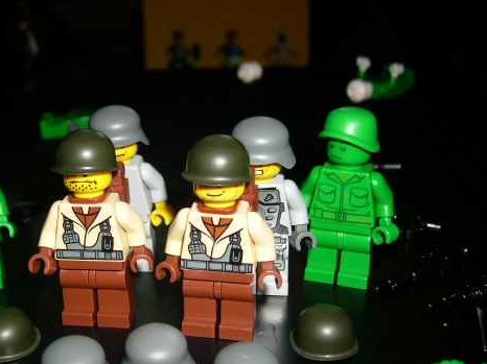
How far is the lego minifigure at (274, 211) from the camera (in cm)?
14.6
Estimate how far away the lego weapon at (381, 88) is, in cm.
34.3
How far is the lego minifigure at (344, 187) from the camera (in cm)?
14.7
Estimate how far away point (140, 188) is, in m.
0.15
